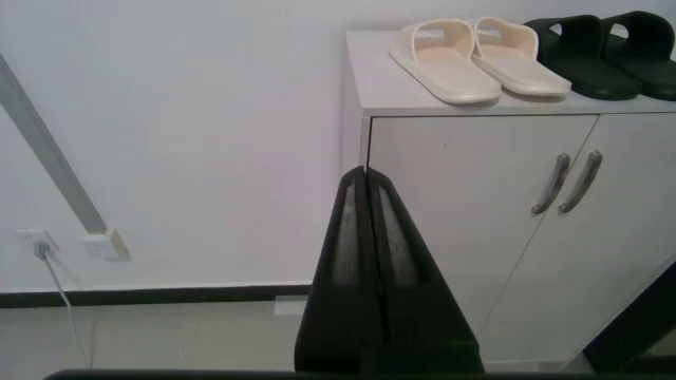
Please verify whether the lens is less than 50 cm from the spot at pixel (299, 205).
No.

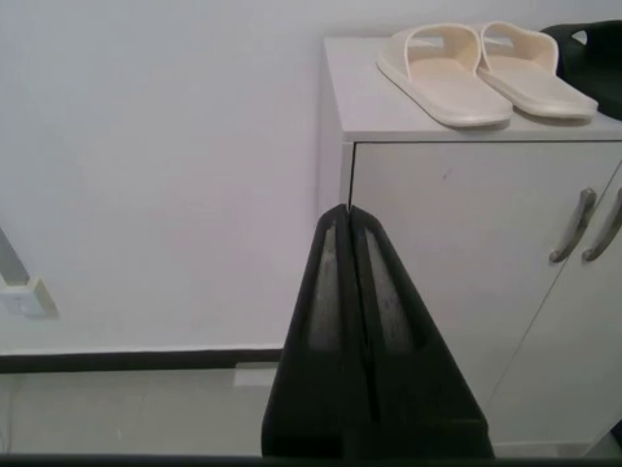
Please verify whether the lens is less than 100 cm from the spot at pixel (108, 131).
Yes.

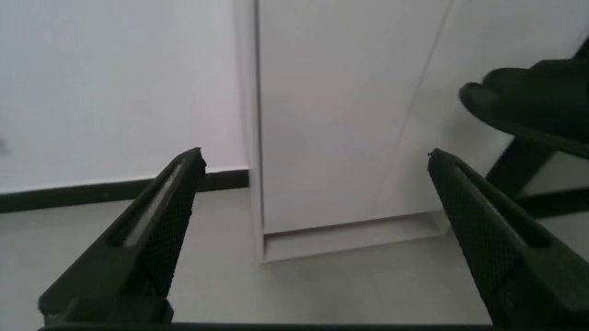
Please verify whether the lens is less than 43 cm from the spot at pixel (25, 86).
No.

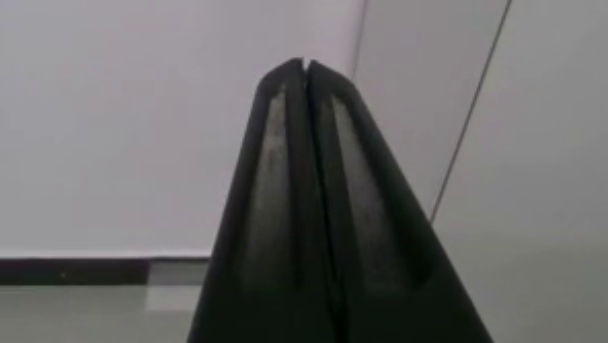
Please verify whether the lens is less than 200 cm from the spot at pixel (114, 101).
Yes.

